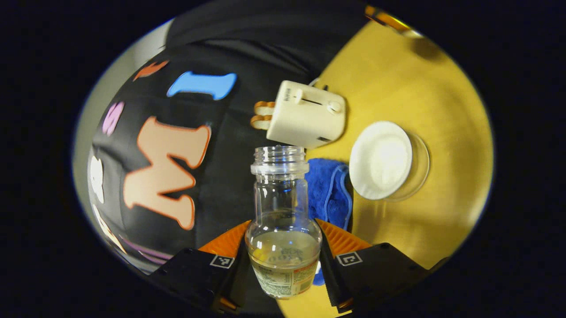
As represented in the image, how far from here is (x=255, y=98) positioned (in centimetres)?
44.8

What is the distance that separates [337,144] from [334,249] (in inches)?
11.04

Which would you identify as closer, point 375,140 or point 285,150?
point 285,150

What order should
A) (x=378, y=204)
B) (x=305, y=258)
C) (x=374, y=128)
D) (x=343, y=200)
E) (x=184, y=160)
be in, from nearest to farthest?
(x=305, y=258) < (x=374, y=128) < (x=378, y=204) < (x=343, y=200) < (x=184, y=160)

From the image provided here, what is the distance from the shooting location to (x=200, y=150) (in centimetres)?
37.6

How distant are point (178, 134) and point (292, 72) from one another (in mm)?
478

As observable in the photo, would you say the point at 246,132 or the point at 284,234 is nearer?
the point at 284,234

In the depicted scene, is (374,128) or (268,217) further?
(374,128)

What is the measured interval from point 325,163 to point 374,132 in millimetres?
155

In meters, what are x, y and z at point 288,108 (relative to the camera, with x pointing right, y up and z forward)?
(0.012, 0.114, 0.255)

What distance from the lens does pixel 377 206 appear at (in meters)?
0.166

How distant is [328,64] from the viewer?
0.452 meters

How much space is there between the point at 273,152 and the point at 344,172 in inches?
7.24

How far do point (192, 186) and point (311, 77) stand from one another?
24.26 inches

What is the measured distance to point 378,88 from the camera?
0.184 m

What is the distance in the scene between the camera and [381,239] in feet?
0.438

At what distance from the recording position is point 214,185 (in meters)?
0.379

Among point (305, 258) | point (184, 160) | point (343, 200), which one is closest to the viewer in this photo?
point (305, 258)

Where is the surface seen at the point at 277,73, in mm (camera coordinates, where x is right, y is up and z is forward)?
(-21, 372, 439)

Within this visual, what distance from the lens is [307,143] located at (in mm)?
391

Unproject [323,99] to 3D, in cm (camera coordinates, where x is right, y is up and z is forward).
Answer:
(8.8, 15.1, 26.9)

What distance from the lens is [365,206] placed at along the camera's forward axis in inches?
7.53

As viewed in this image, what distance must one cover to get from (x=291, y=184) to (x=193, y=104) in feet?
1.700
